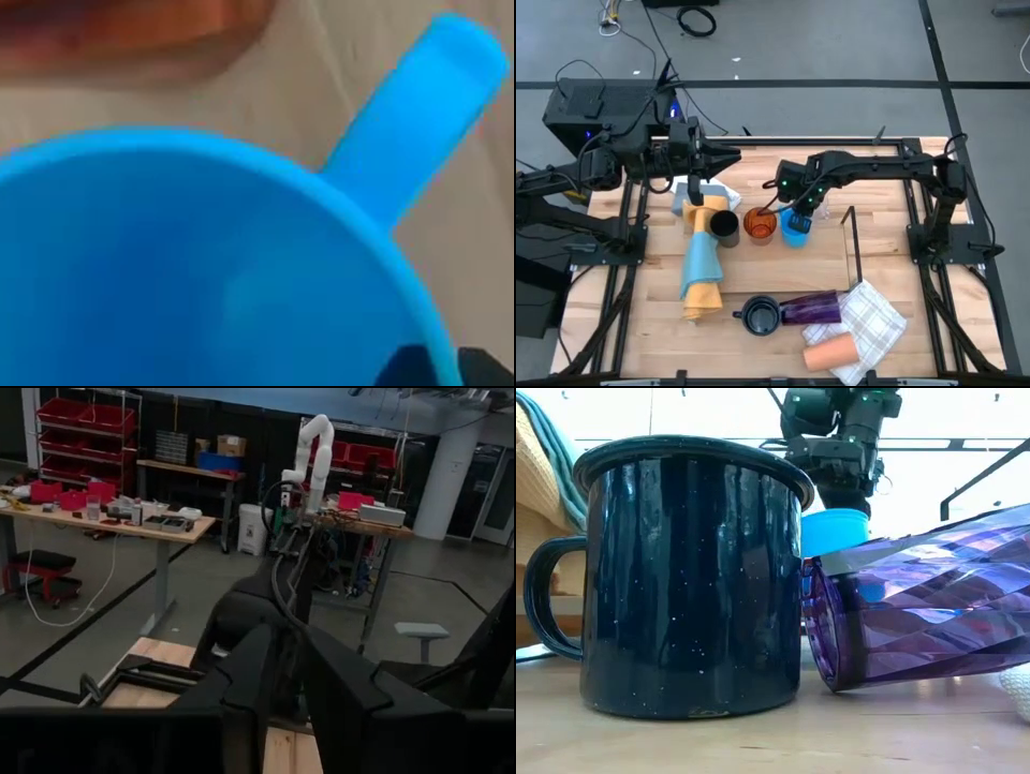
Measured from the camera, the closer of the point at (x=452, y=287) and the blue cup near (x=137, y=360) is the blue cup near (x=137, y=360).
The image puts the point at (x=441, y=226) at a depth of 0.214 m.
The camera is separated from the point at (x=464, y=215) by 0.212 m.
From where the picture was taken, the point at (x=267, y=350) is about 0.142 m away.
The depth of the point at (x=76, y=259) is 0.124 m.
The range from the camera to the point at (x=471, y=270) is 0.211 m.
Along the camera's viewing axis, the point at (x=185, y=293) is 0.141 m out.
